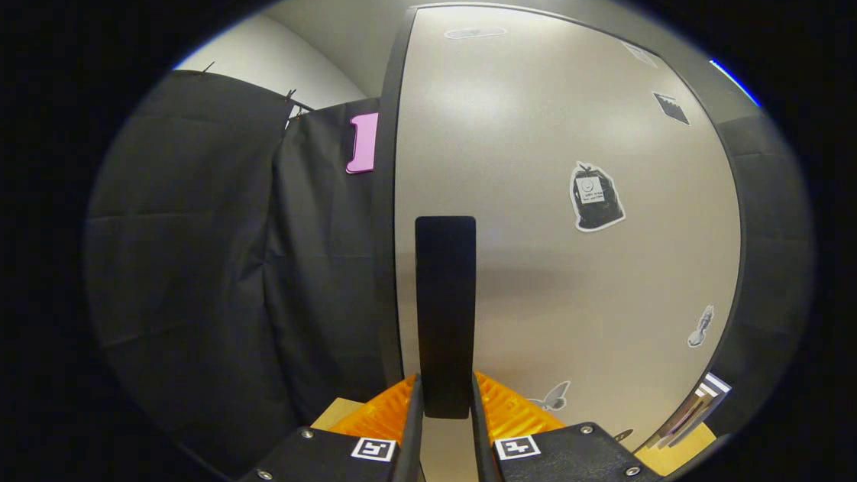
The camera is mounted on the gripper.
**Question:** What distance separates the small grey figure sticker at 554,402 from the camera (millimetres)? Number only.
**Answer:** 165

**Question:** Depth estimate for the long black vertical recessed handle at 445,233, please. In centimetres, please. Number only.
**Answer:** 11.5

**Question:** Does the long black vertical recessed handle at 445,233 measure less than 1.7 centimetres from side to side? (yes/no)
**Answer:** no

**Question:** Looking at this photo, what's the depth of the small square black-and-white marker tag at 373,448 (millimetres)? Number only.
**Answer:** 60

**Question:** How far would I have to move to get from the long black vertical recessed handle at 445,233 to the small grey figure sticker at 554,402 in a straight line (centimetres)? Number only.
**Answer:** 17.6

